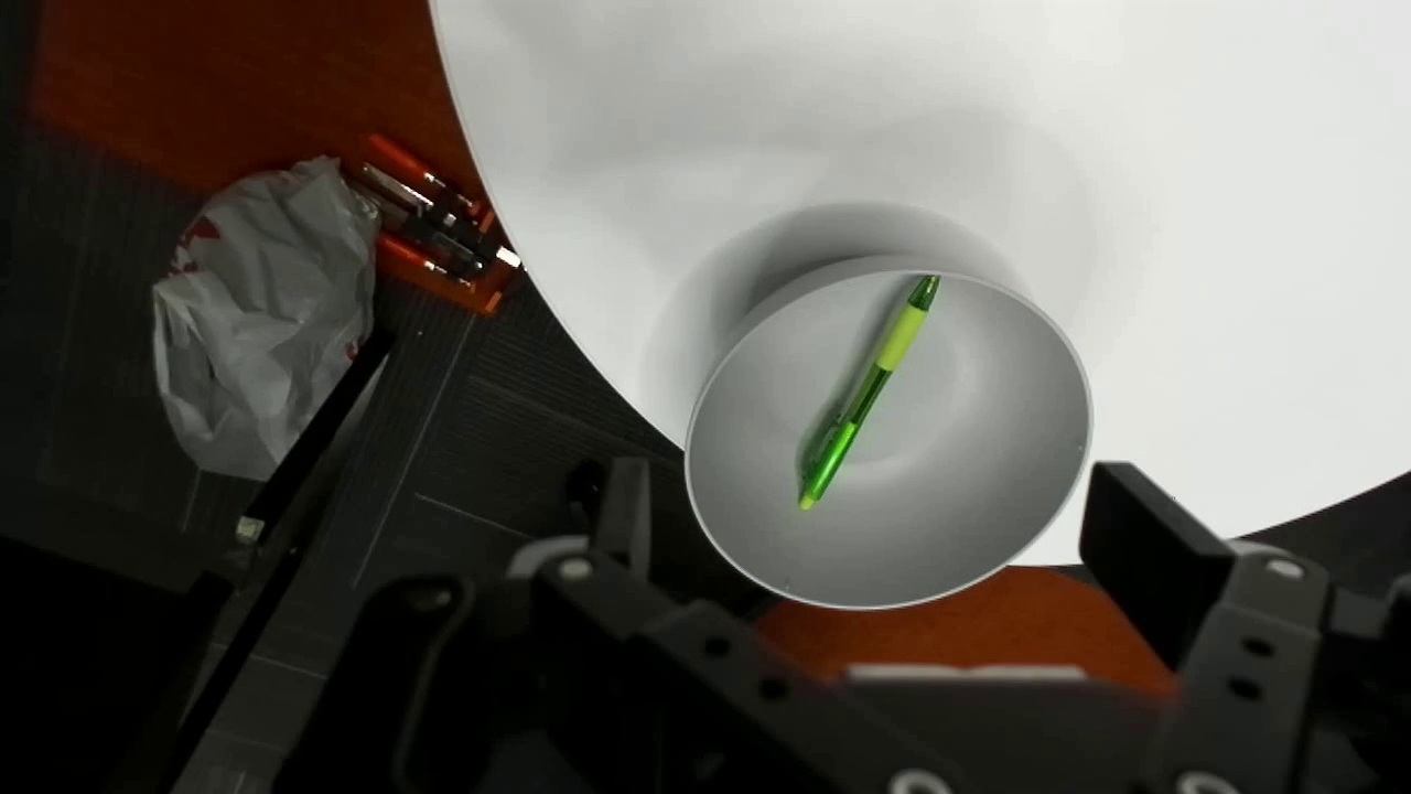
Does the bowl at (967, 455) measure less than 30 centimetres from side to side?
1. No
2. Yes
2
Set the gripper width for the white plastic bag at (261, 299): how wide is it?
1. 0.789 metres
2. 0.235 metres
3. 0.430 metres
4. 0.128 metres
2
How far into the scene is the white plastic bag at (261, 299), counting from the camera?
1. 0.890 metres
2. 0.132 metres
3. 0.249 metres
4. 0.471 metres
1
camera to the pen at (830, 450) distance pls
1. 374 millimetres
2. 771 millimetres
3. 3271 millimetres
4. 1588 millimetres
1
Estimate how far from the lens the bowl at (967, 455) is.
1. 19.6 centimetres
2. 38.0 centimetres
2
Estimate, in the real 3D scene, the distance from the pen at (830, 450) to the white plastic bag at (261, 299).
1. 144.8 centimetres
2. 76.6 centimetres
2
